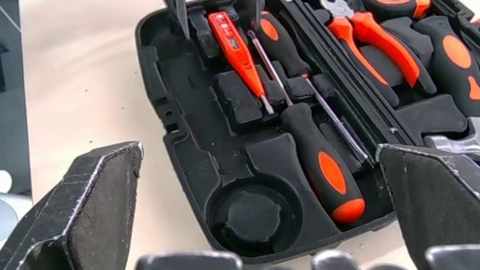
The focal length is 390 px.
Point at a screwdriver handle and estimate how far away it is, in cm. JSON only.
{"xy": [335, 188], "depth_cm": 23.9}
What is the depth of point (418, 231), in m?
0.09
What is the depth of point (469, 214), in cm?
6.6
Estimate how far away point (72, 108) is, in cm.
30.9
